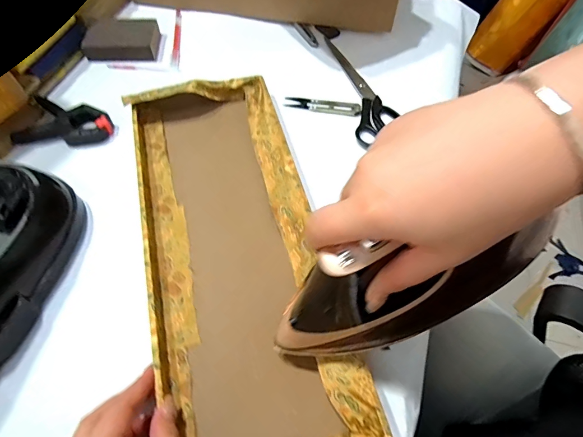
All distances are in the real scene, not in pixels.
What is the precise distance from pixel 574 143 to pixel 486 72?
1744 mm

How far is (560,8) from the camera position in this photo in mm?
1314

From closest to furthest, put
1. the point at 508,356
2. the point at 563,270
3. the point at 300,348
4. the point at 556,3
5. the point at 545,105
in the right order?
the point at 545,105 → the point at 300,348 → the point at 508,356 → the point at 563,270 → the point at 556,3

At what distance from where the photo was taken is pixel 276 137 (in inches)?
17.65

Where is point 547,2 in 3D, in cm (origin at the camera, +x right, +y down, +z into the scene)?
(89.5, -75.6, 132.3)

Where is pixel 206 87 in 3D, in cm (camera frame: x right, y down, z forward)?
(-10.8, -16.7, 48.2)

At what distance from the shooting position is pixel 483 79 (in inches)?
63.95

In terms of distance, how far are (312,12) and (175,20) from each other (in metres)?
0.220

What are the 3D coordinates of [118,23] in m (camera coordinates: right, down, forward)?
(-0.253, -0.284, 0.551)

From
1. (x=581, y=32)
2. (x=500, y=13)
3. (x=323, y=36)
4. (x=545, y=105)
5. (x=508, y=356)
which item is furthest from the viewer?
(x=500, y=13)

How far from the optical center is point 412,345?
0.357m

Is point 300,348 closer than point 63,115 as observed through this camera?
Yes

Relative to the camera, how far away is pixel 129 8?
0.623 metres

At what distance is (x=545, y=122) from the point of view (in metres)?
0.168

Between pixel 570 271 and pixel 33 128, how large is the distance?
141.9cm

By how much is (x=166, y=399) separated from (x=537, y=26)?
1718 mm

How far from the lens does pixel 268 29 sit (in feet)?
1.997

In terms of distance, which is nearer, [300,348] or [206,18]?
[300,348]

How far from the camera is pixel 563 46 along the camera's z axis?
1114mm

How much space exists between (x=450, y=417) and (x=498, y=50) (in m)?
1.582

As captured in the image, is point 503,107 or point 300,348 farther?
point 300,348

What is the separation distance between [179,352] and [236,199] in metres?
0.196

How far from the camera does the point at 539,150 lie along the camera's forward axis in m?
0.171
